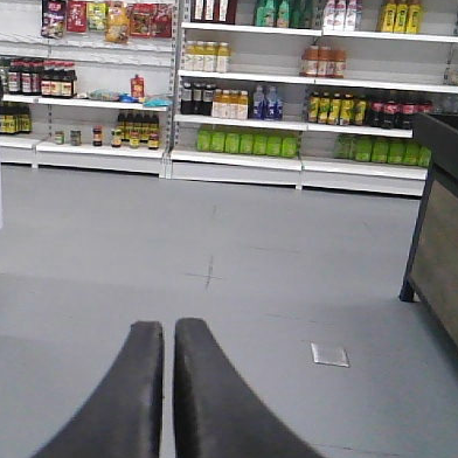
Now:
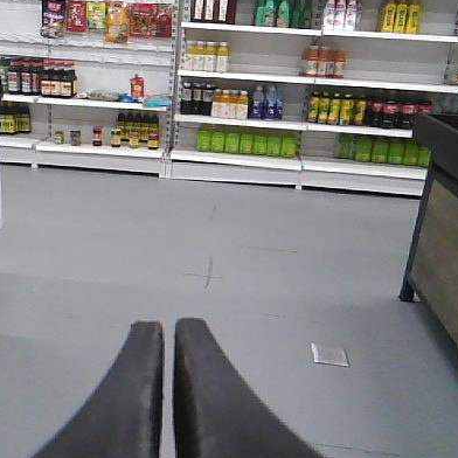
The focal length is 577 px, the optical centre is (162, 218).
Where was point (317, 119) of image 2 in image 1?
[317, 119]
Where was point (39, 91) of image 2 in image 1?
[39, 92]
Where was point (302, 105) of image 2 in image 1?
[302, 105]
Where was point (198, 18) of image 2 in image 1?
[198, 18]
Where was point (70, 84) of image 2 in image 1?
[70, 84]
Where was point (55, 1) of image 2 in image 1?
[55, 2]
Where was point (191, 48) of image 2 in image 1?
[191, 48]
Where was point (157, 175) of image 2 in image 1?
[157, 176]
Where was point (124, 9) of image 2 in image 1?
[124, 10]
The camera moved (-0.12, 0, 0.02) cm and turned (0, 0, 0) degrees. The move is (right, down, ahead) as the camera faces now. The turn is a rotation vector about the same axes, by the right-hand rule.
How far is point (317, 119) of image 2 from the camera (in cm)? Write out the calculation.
In image 1: (317, 119)
Lens distortion: small
With the camera's turn undone = (317, 119) rotated by (0, 0, 0) degrees = (317, 119)
Parallax in x = 317 - 317 = 0 px, too small to triangulate
Estimated depth ≈ 388.8 cm
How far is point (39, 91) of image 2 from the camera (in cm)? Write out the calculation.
In image 1: (39, 92)
Lens distortion: small
With the camera's turn undone = (39, 92) rotated by (0, 0, 0) degrees = (39, 92)
Parallax in y = 92 - 91 = 1 px, too small to triangulate
Estimated depth ≈ 401.3 cm
